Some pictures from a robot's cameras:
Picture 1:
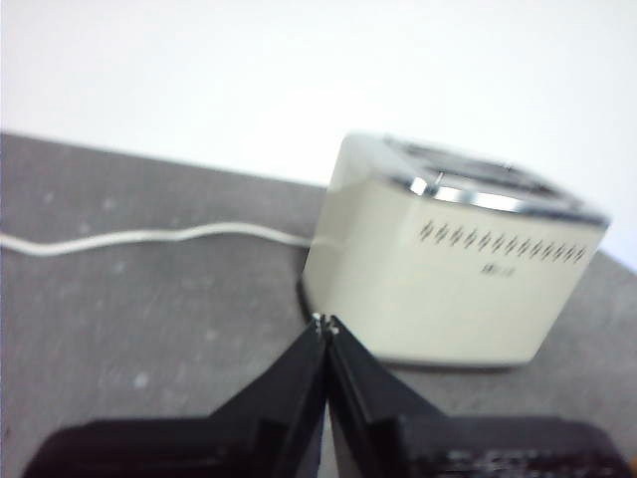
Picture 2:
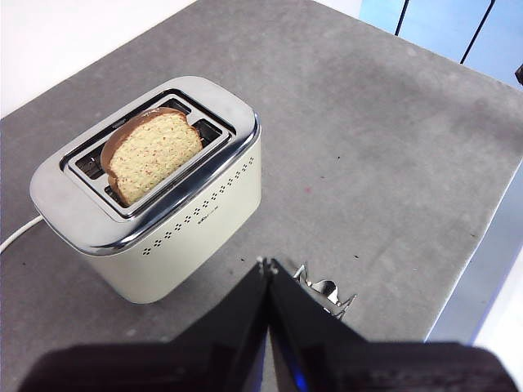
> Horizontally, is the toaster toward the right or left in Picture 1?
Right.
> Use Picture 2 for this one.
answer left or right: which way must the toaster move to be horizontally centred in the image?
Right.
